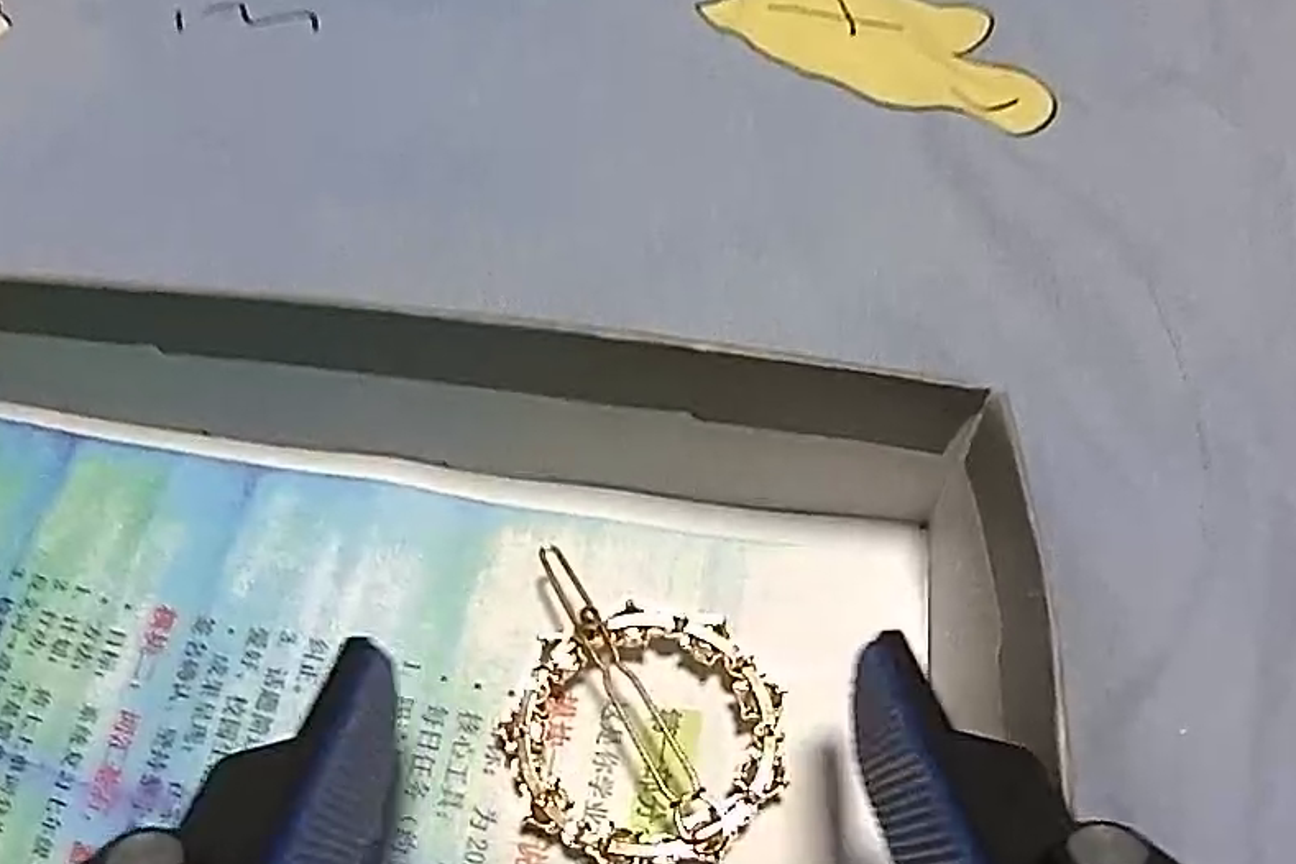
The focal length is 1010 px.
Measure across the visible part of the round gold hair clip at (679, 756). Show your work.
Physical size ≈ 4.0 cm
Opposite edges: (521, 687), (774, 798)
Size in the image = √((774 − 521)² + (798 − 687)²) = 276 px
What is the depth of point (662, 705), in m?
0.142
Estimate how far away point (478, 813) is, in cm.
13.3
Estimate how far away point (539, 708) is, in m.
0.142
